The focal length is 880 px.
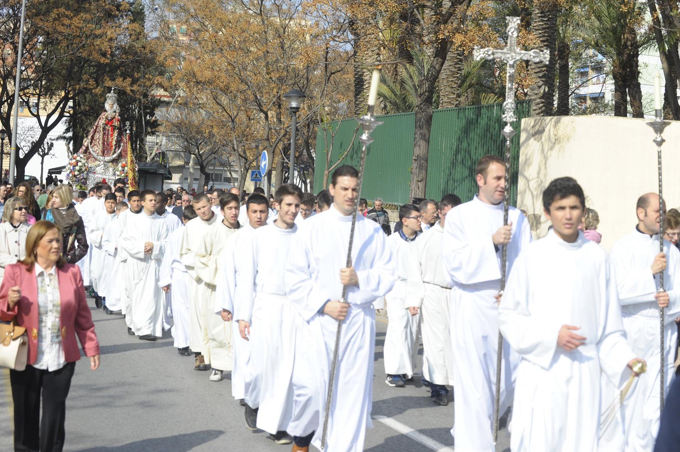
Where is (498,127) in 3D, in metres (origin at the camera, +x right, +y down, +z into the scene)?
(3.18, -1.97, 17.61)

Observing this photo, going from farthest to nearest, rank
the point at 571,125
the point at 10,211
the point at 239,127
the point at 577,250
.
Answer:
the point at 239,127, the point at 571,125, the point at 10,211, the point at 577,250

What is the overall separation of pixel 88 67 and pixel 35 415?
33.9 meters

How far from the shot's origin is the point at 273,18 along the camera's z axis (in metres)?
29.2

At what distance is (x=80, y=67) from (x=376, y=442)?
3172 centimetres

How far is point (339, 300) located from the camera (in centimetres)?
578

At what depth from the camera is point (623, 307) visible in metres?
6.58

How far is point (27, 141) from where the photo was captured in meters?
61.9

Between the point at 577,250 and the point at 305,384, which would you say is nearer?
the point at 577,250

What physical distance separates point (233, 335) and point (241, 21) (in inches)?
850

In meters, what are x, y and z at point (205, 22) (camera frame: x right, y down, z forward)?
(-4.67, -7.05, 30.44)

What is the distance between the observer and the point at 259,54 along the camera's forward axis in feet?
87.1

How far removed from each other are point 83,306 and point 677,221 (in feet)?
15.6

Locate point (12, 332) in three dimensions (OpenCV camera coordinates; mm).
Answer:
(-1924, 624, 5164)

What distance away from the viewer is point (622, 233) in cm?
1420

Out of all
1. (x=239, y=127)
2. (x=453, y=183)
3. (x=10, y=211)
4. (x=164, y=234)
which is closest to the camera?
(x=10, y=211)

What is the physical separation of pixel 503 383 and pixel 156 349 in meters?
5.66

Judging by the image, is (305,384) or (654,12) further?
(654,12)

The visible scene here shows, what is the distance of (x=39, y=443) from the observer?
542 centimetres

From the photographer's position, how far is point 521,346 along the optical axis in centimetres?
466

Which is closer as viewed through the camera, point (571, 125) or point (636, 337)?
point (636, 337)

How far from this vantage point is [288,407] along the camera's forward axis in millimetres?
6444

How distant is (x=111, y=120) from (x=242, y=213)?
22.2 metres
